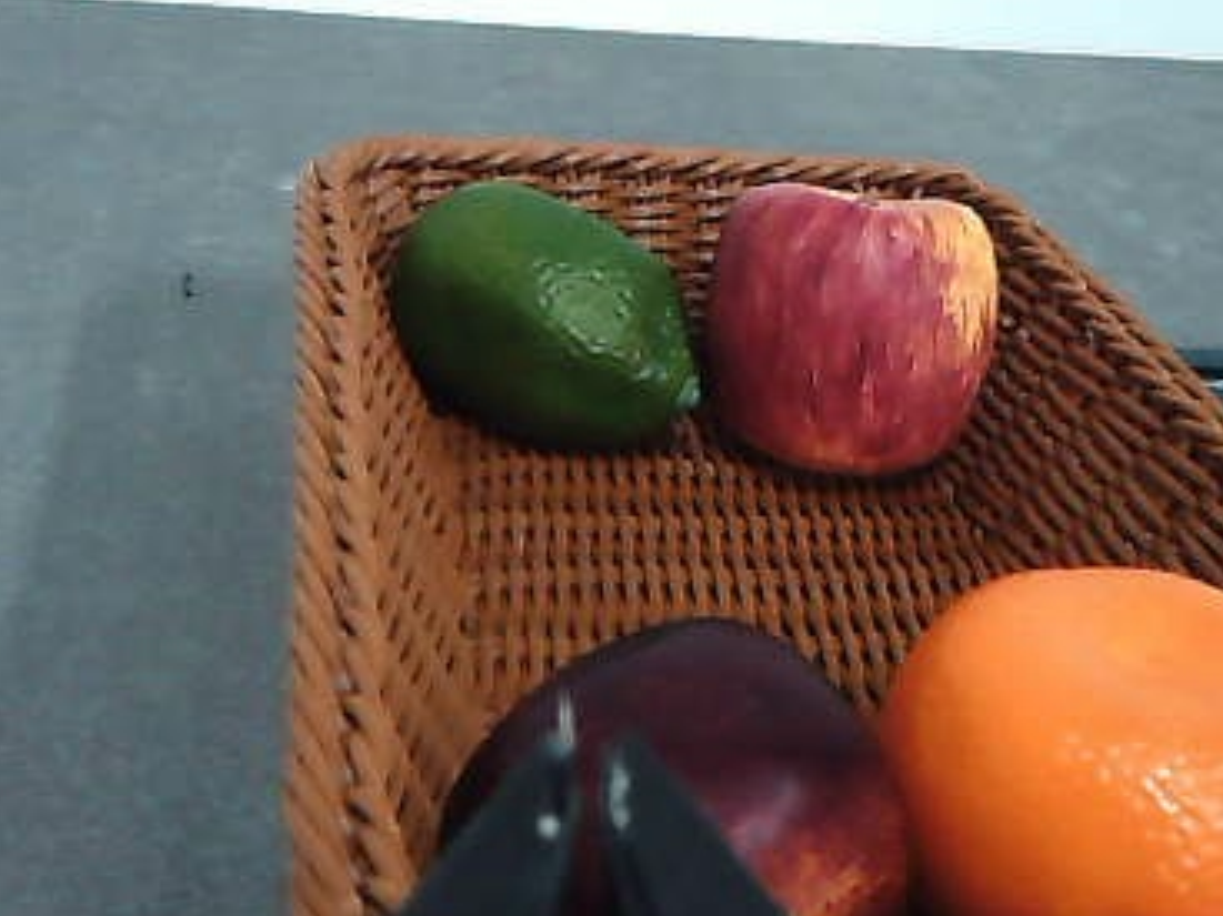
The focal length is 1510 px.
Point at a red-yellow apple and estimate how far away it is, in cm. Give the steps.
Location: (851, 324)
Edges: (709, 317), (994, 350)
Apparent size = sqrt((994 - 709)^2 + (350 - 317)^2) = 287 px
Physical size ≈ 6.7 cm
Distance from the camera = focal length * physical size / apparent size = 1510 * 6.7 / 287 = 35.3 cm
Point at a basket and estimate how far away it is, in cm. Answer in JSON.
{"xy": [354, 627], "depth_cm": 22.7}
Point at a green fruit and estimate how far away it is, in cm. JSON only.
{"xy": [544, 314], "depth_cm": 34.9}
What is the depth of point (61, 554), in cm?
33.9
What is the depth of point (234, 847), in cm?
27.2
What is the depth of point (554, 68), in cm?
67.1
